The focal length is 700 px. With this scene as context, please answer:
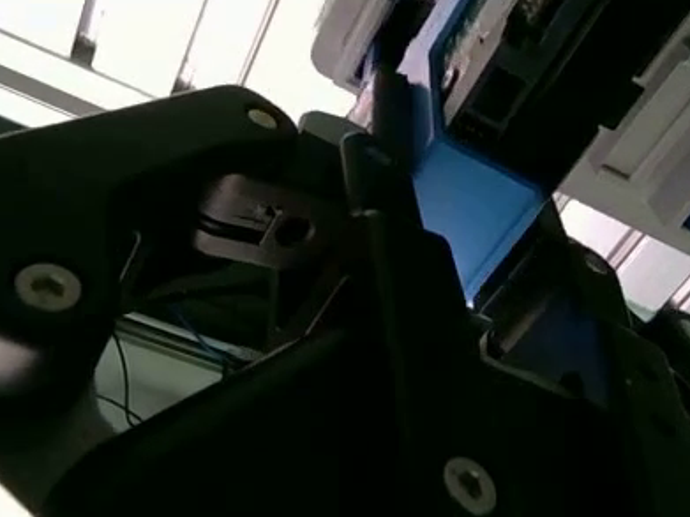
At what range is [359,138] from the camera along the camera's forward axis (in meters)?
0.12

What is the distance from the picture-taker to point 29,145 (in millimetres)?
85

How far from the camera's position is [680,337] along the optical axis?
0.11 m

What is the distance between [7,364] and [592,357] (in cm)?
7.1

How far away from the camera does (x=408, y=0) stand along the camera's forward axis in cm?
22.0

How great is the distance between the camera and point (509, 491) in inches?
2.59

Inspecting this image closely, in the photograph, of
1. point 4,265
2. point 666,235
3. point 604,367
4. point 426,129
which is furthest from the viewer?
point 666,235

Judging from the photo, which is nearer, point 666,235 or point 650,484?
point 650,484

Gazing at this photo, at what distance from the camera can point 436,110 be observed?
0.382 ft

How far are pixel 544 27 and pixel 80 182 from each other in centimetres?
6.7

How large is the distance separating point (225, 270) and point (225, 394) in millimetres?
39

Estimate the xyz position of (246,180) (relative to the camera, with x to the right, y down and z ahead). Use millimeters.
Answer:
(-14, -11, 101)

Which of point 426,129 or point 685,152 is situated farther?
point 685,152

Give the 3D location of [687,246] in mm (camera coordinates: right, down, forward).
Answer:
(147, -5, 289)

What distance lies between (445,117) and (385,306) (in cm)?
4.5

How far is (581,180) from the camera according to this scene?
272mm

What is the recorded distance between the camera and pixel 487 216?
4.58 inches
